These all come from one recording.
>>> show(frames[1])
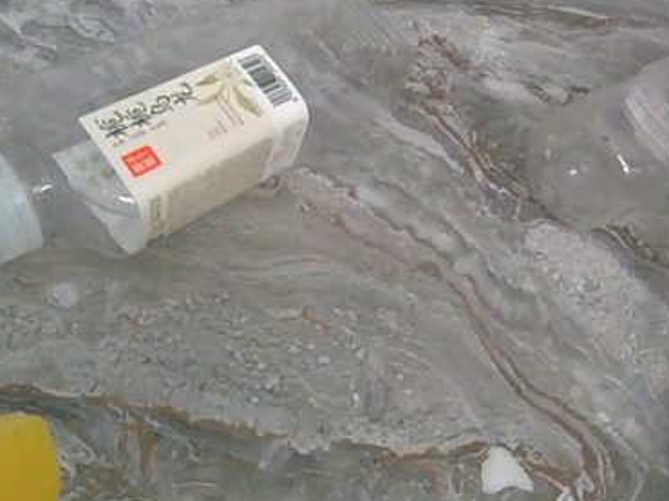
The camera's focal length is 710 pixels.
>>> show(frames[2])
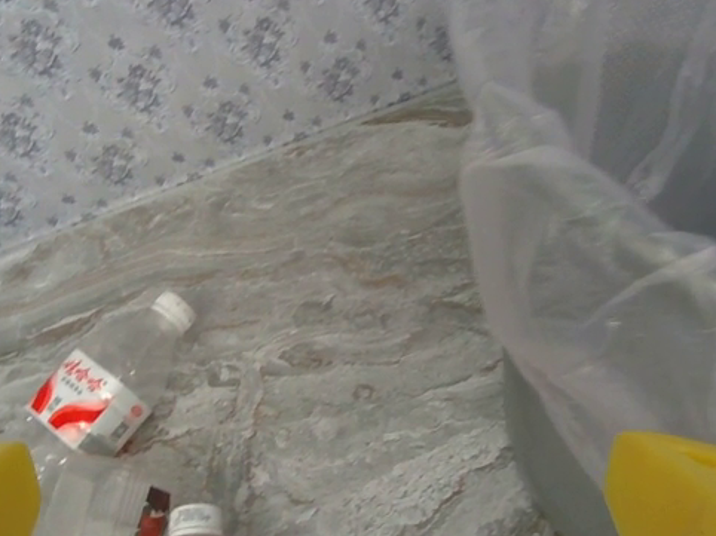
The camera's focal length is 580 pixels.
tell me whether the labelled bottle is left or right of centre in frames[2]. Left
